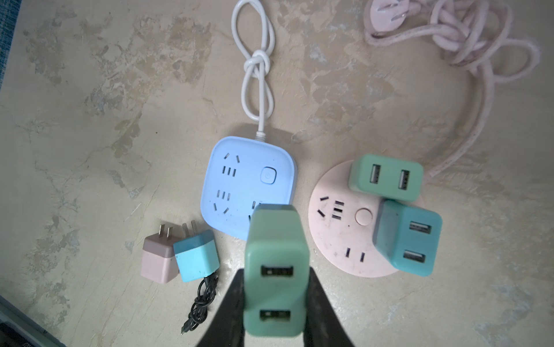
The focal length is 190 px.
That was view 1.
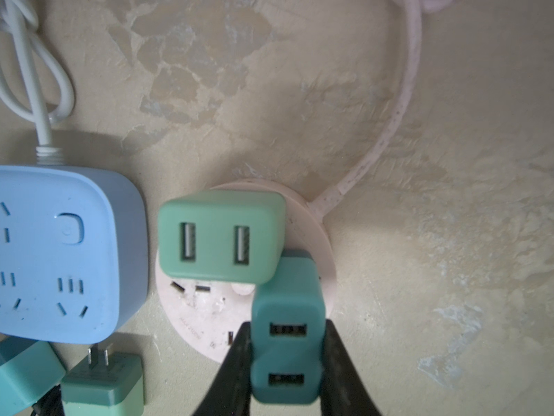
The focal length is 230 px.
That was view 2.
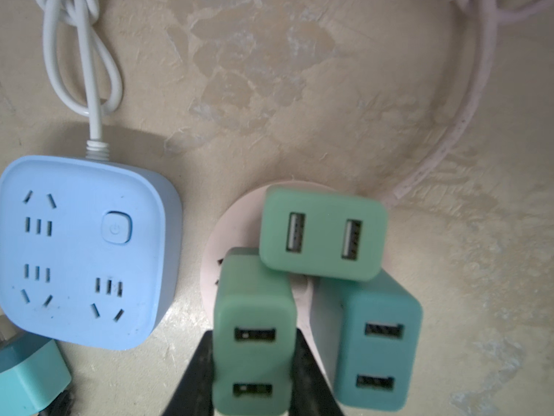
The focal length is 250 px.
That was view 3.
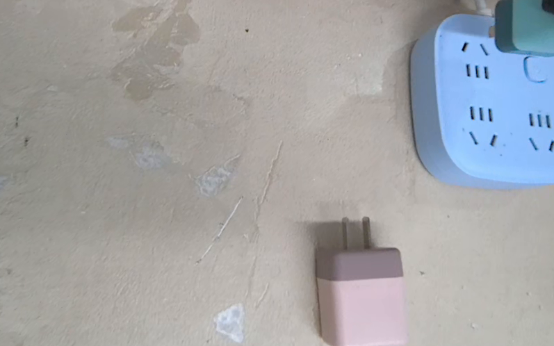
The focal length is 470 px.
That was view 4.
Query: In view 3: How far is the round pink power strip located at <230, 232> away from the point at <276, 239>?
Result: They're about 0.051 m apart.
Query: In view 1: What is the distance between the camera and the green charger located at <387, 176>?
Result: Roughly 0.133 m from the viewpoint.
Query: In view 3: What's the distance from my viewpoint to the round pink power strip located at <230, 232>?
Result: Roughly 0.126 m from the viewpoint.
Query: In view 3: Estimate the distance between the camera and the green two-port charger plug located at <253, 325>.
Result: About 0.074 m from the camera.
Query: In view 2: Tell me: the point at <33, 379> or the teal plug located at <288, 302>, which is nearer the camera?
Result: The teal plug located at <288, 302>.
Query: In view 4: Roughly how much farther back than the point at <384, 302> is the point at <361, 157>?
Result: Close to 0.038 m.
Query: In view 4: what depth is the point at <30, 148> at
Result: Roughly 0.232 m from the viewpoint.
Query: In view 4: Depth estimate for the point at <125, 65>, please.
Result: Roughly 0.252 m from the viewpoint.
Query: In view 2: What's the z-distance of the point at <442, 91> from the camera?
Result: Close to 0.128 m.
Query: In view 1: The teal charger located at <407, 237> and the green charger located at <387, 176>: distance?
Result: approx 0.039 m
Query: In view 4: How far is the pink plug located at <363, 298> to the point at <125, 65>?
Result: ~0.172 m
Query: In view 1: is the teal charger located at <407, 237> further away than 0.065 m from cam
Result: Yes.
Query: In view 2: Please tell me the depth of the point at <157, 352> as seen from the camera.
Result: I'd say 0.175 m.
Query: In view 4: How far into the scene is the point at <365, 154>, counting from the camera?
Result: I'd say 0.287 m.
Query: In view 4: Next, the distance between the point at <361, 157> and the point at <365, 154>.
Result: Around 0.003 m.
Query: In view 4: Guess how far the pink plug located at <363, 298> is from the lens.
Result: I'd say 0.245 m.
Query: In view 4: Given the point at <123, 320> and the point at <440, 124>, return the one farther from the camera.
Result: I'd go with the point at <440, 124>.
